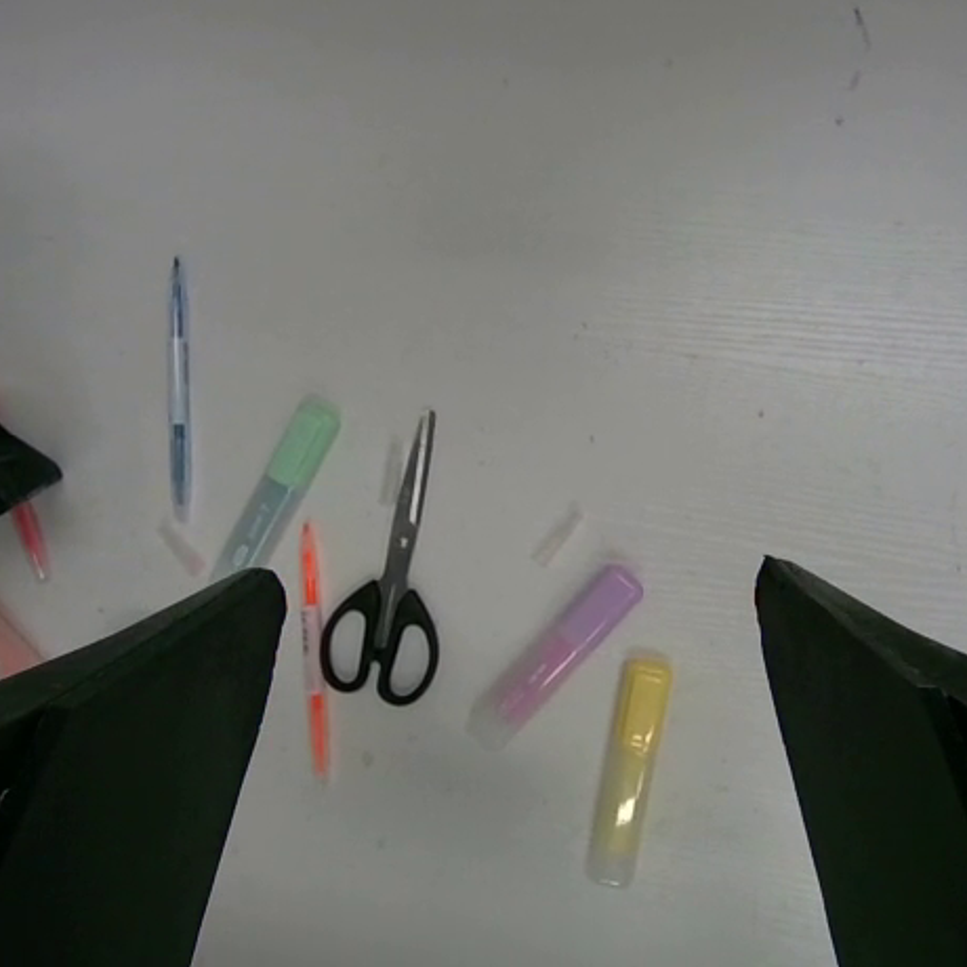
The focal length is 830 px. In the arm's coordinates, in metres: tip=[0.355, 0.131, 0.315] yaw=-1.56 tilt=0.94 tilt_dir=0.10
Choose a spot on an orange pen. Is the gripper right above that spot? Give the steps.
Orange pen: at (312, 616)
Going straight down, the gripper lands at: (607, 545)
Offset right in the picture ≈ -0.159 m
Offset up in the picture ≈ -0.036 m
Picture right, in the arm's axes = (cos(yaw), sin(yaw)) = (cos(-1.56), sin(-1.56)) = (0.011, -1.000)
Picture up, in the arm's axes = (-sin(yaw), cos(yaw)) = (1.000, 0.011)
Move = offset right × picture right + offset up × picture up = -0.159 × (0.011, -1.000) + (-0.036) × (1.000, 0.011) = (-0.038, 0.159) m
New position = tip + move = (0.355, 0.131) + (-0.038, 0.159) = (0.317, 0.290) m
Distance to move = √((-0.038)² + 0.159²) = 0.163 m
Lined up (within 0.02 m)? 0.163 ≥ 0.02, so no
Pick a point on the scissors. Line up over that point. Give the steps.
Scissors: at (389, 606)
Going straight down, the gripper lands at: (607, 545)
Offset right in the picture ≈ -0.116 m
Offset up in the picture ≈ -0.031 m
Picture right, in the arm's axes = (cos(yaw), sin(yaw)) = (cos(-1.56), sin(-1.56)) = (0.011, -1.000)
Picture up, in the arm's axes = (-sin(yaw), cos(yaw)) = (1.000, 0.011)
Move = offset right × picture right + offset up × picture up = -0.116 × (0.011, -1.000) + (-0.031) × (1.000, 0.011) = (-0.032, 0.116) m
New position = tip + move = (0.355, 0.131) + (-0.032, 0.116) = (0.323, 0.247) m
Distance to move = √((-0.032)² + 0.116²) = 0.120 m
Lined up already (within 0.02 m)? 0.120 ≥ 0.02, so no
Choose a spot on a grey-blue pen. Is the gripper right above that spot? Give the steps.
Grey-blue pen: at (179, 406)
Going straight down, the gripper lands at: (607, 545)
Offset right in the picture ≈ -0.236 m
Offset up in the picture ≈ 0.080 m
Picture right, in the arm's axes = (cos(yaw), sin(yaw)) = (cos(-1.56), sin(-1.56)) = (0.011, -1.000)
Picture up, in the arm's axes = (-sin(yaw), cos(yaw)) = (1.000, 0.011)
Move = offset right × picture right + offset up × picture up = -0.236 × (0.011, -1.000) + 0.080 × (1.000, 0.011) = (0.077, 0.237) m
New position = tip + move = (0.355, 0.131) + (0.077, 0.237) = (0.432, 0.368) m
Distance to move = √(0.077² + 0.237²) = 0.249 m
Lined up (within 0.02 m)? 0.249 ≥ 0.02, so no
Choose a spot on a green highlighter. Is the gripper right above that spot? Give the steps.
Green highlighter: at (312, 431)
Going straight down, the gripper lands at: (607, 545)
Offset right in the picture ≈ -0.154 m
Offset up in the picture ≈ 0.062 m
Picture right, in the arm's axes = (cos(yaw), sin(yaw)) = (cos(-1.56), sin(-1.56)) = (0.011, -1.000)
Picture up, in the arm's axes = (-sin(yaw), cos(yaw)) = (1.000, 0.011)
Move = offset right × picture right + offset up × picture up = -0.154 × (0.011, -1.000) + 0.062 × (1.000, 0.011) = (0.060, 0.155) m
New position = tip + move = (0.355, 0.131) + (0.060, 0.155) = (0.415, 0.286) m
Distance to move = √(0.060² + 0.155²) = 0.166 m
Lined up (within 0.02 m)? 0.166 ≥ 0.02, so no
